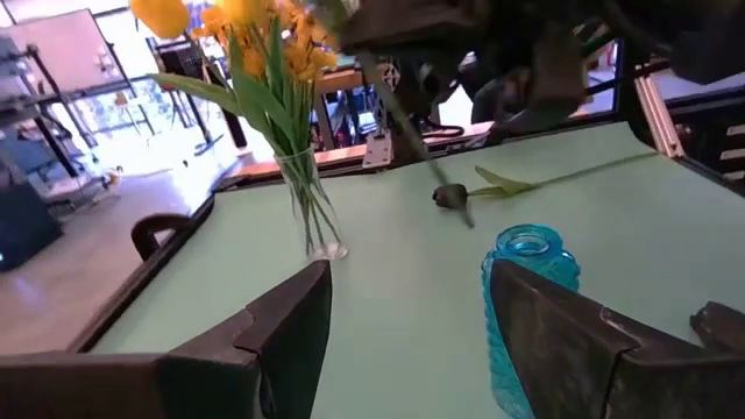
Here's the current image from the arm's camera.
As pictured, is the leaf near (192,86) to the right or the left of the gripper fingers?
left
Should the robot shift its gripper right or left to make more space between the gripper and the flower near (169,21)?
right
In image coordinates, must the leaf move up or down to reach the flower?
up
